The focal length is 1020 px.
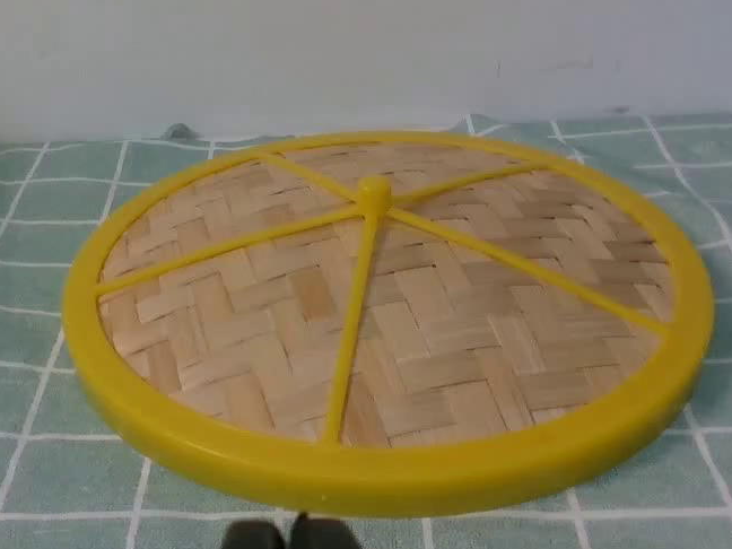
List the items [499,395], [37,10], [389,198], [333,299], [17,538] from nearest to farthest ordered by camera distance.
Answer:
[17,538], [499,395], [333,299], [389,198], [37,10]

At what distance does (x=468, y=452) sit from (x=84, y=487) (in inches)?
5.15

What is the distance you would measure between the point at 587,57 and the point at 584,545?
1.045 feet

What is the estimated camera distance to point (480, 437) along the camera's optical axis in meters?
0.338

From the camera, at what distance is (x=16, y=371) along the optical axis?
393 mm

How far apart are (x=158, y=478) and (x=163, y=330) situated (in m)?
0.063

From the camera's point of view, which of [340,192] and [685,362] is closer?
[685,362]

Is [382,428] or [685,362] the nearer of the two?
[382,428]

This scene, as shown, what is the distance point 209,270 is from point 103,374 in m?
0.065

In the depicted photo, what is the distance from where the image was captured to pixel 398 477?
325 millimetres

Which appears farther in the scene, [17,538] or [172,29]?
[172,29]

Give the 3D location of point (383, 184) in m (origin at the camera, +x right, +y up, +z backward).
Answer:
(0.007, 0.036, -0.413)

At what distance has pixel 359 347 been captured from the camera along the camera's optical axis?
363 millimetres

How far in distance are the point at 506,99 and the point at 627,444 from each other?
0.275 m

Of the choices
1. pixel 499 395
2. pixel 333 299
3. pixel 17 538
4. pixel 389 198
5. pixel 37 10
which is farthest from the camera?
pixel 37 10

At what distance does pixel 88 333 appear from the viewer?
1.282ft

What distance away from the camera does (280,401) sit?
0.348 meters

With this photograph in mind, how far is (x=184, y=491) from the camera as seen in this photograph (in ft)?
1.116

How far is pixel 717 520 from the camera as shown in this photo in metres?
0.334

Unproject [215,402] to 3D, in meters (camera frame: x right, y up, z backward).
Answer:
(-0.052, -0.044, -0.349)

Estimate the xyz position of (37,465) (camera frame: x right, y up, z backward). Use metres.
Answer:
(-0.116, -0.068, -0.351)

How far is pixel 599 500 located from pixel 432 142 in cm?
23.4

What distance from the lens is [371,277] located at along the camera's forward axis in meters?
0.389
